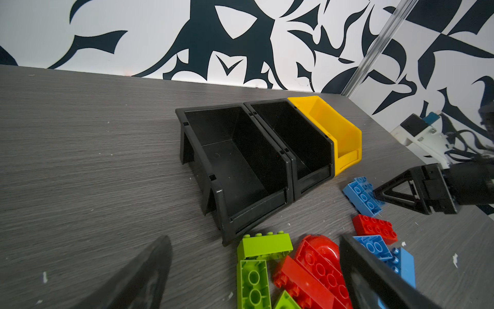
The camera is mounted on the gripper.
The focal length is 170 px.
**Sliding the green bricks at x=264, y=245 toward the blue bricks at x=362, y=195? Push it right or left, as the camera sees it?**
right

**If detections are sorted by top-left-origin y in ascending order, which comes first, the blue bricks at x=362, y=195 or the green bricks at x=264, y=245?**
the blue bricks

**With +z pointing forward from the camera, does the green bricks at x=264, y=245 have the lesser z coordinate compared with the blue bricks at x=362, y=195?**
yes

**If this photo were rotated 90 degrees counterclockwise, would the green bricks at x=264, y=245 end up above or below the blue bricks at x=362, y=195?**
below

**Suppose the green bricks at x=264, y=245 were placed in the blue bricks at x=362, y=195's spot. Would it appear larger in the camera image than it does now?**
no

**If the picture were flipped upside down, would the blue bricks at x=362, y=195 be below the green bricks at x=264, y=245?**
yes

